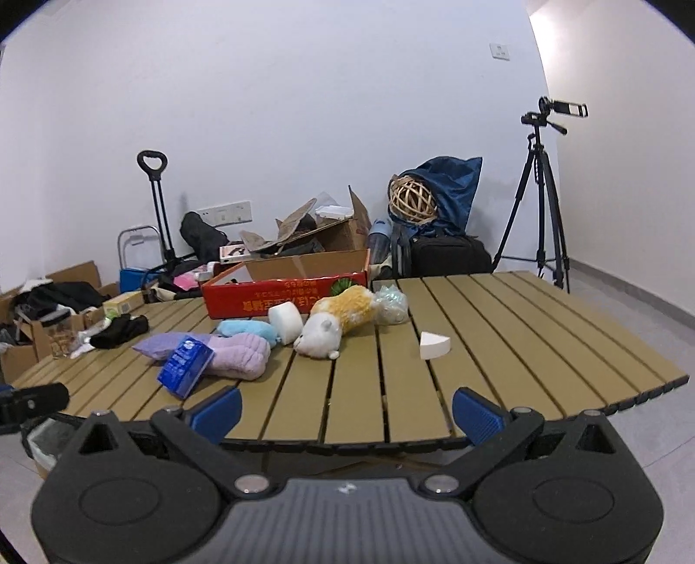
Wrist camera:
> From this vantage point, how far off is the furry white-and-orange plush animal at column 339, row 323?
46.0 cm
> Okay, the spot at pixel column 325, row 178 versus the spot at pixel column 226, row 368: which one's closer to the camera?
the spot at pixel column 226, row 368
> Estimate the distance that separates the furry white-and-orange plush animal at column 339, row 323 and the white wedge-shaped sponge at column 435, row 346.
14.0 cm
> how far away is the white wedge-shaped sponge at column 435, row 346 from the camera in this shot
39.9 cm
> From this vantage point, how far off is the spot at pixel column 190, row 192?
127.9 cm
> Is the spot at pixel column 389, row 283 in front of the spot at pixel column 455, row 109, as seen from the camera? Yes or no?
yes
